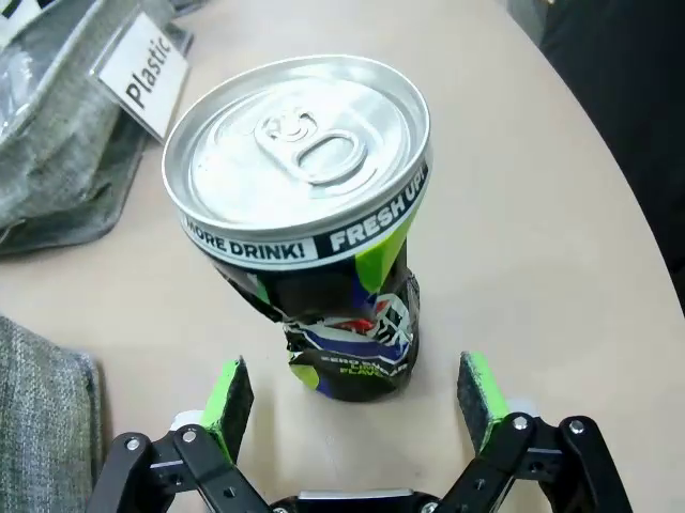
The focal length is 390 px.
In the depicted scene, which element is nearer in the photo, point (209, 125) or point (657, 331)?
point (209, 125)

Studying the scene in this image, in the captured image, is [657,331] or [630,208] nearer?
[657,331]

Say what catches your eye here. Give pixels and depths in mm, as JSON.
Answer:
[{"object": "bench", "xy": [535, 214], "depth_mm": 211}, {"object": "black can", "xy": [321, 257], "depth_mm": 68}]

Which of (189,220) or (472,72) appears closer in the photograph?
(189,220)

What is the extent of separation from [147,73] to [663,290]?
39.3 cm

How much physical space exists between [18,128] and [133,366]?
0.147 m

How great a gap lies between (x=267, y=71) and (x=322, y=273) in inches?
2.08

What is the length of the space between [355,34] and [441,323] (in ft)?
0.934

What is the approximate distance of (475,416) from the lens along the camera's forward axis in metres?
0.116

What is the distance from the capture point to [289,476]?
15.5 cm

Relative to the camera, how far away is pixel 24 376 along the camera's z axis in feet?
0.394

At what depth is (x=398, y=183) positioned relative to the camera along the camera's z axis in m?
0.066

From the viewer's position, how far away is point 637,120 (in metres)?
0.225

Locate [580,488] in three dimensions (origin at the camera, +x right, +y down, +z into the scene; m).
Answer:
(0.057, 0.054, 0.069)

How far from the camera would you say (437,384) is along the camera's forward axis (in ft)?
0.559

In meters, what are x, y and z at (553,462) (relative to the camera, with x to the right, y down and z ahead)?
(0.056, 0.053, 0.083)

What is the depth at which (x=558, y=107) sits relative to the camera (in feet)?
0.844

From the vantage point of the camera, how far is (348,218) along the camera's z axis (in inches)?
2.55
